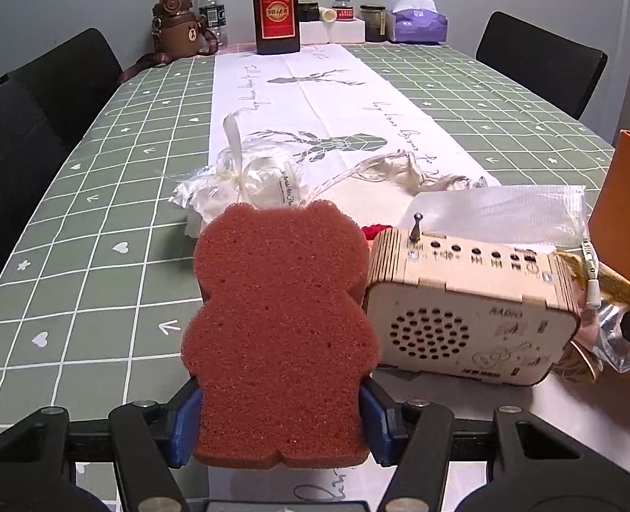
How far into the scene is the point at (x=329, y=102), counting from the camera (centimeters)? Return JSON. -> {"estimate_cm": 58.5}
Point to the wooden radio, then give the depth in centimeters. Return JSON. -> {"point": [464, 310], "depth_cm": 19.5}
Point to a red-brown bear-shaped sponge. Return JSON. -> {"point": [280, 338]}
